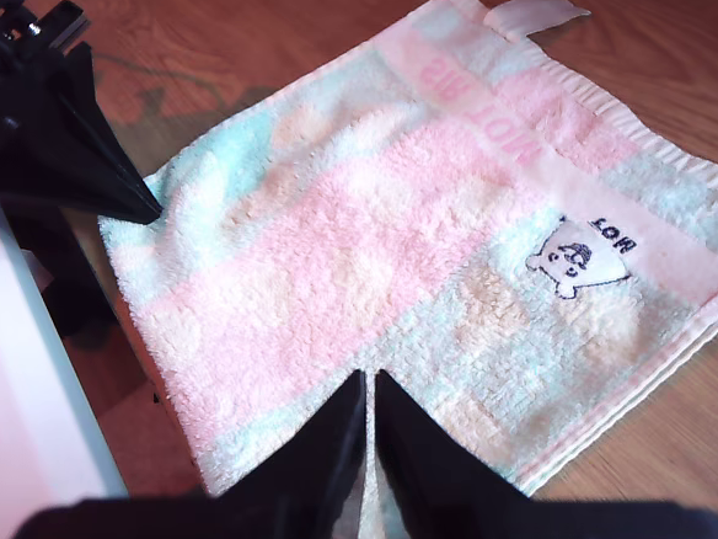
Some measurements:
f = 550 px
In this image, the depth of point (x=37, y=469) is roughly 23.2 centimeters.
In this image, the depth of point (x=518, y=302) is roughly 22.5 centimeters.
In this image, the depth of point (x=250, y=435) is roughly 21.5 centimeters.
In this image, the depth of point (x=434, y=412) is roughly 21.0 centimeters.
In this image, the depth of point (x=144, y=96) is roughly 35.6 centimeters.
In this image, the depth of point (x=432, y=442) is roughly 9.4 centimeters.
